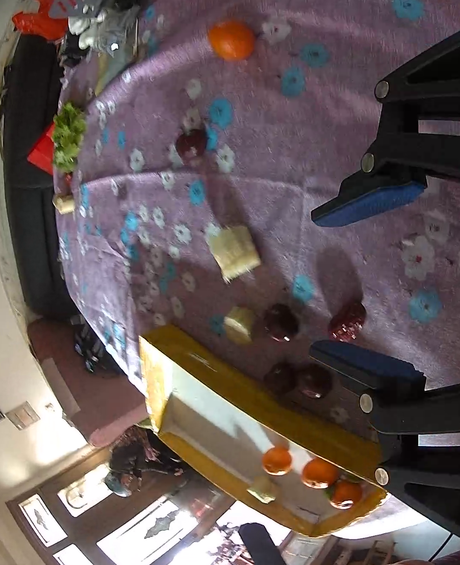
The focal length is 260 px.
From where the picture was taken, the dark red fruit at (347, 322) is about 6 inches away.
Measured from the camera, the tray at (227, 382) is 9 inches away.
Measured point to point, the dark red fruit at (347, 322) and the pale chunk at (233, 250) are 4 inches apart.
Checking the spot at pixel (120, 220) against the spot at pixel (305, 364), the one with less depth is the spot at pixel (305, 364).
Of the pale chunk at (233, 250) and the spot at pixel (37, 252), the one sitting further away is the spot at pixel (37, 252).
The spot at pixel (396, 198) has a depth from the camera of 3 inches.
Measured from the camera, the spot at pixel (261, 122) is 6 inches away.
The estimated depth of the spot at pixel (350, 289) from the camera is 6 inches.
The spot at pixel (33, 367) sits 62 inches from the camera.
